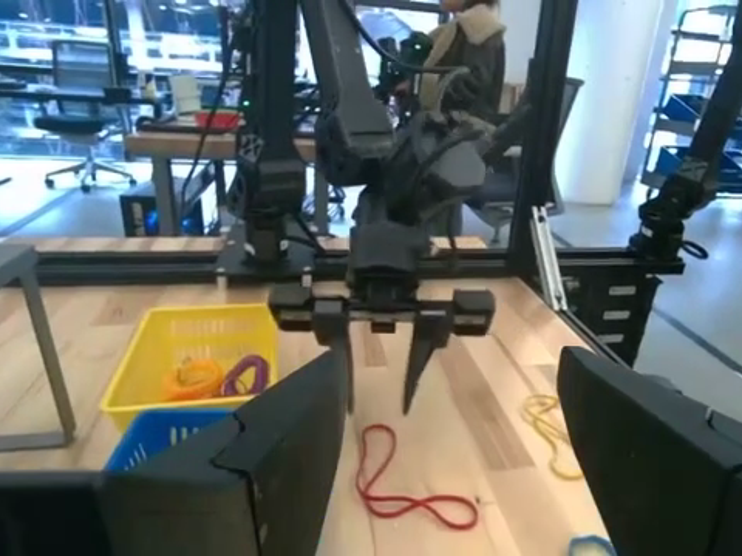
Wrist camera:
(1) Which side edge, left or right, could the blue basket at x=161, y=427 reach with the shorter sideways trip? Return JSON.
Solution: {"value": "left"}
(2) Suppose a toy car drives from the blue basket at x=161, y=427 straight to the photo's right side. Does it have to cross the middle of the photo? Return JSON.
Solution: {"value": "yes"}
